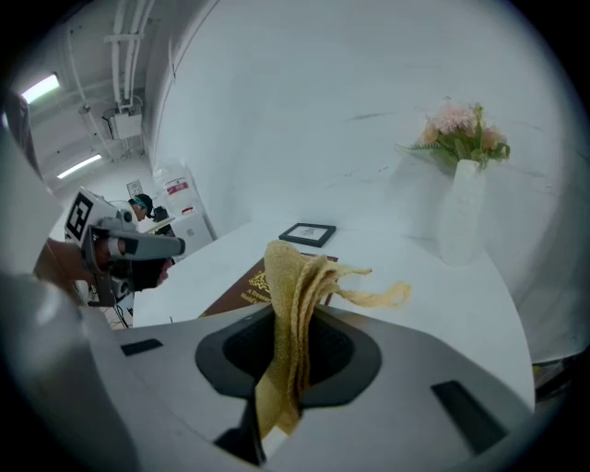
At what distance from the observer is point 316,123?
331 mm

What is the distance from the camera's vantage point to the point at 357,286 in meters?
0.23

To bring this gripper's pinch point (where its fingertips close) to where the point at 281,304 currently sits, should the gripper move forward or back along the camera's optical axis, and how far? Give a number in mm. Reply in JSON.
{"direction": "back", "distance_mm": 25}

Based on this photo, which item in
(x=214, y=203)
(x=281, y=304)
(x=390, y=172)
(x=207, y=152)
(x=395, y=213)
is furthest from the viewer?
(x=214, y=203)

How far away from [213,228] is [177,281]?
93.4 cm

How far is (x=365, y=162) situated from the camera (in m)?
0.31

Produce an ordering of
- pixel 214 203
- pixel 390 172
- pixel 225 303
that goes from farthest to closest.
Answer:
pixel 214 203 > pixel 390 172 > pixel 225 303

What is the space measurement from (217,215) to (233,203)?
1.129 feet

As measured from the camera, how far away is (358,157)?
12.43 inches

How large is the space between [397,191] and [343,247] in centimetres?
20.1

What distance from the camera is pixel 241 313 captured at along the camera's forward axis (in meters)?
0.08

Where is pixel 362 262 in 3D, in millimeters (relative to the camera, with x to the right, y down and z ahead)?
(151, 66, 287)

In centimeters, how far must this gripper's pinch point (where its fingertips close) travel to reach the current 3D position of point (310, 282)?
3.5

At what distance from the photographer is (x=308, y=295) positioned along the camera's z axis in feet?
0.26

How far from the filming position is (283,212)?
563 mm

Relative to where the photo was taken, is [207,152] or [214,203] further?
[214,203]

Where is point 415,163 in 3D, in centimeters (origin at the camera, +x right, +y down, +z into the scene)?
(27.9, -15.9, 24.1)

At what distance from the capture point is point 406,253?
27.0 centimetres

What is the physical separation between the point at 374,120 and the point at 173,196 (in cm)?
141.0

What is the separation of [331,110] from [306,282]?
421 millimetres

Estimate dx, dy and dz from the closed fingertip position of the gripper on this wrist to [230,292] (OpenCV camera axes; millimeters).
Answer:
(-101, 48, 105)

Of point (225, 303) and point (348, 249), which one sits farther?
point (348, 249)

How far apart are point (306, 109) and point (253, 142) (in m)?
0.26

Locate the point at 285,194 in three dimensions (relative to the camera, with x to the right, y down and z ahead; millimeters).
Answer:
(-34, -143, 516)

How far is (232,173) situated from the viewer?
2.151ft

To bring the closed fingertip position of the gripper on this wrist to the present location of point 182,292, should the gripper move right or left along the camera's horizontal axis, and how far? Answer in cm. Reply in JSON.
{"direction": "left", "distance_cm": 30.2}

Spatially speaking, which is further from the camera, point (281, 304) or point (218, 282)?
point (218, 282)
